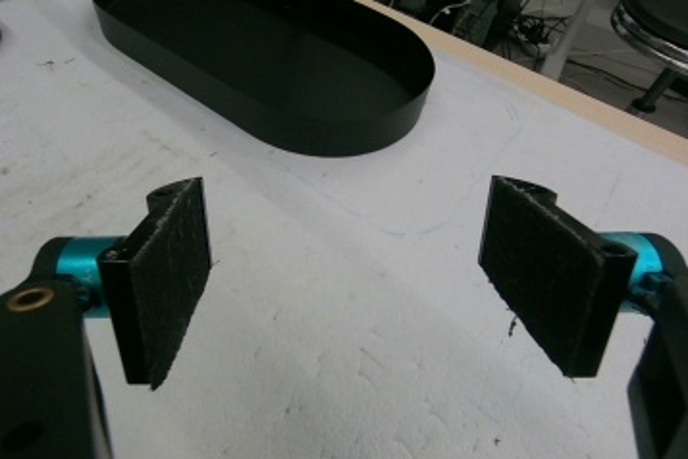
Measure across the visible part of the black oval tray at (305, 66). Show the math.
True size ~ 19.5 cm
Edges: (160, 76), (432, 76)
Size in the image = 432 - 160 = 272 px
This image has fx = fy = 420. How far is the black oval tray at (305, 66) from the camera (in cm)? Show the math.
Depth = focal length * true size / size in the image = 420 * 19.5 / 272 = 30.1 cm
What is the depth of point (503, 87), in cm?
33.7
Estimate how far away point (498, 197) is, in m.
0.108
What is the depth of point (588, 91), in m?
1.558
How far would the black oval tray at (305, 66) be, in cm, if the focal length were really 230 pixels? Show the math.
Depth = focal length * true size / size in the image = 230 * 19.5 / 272 = 16.5 cm
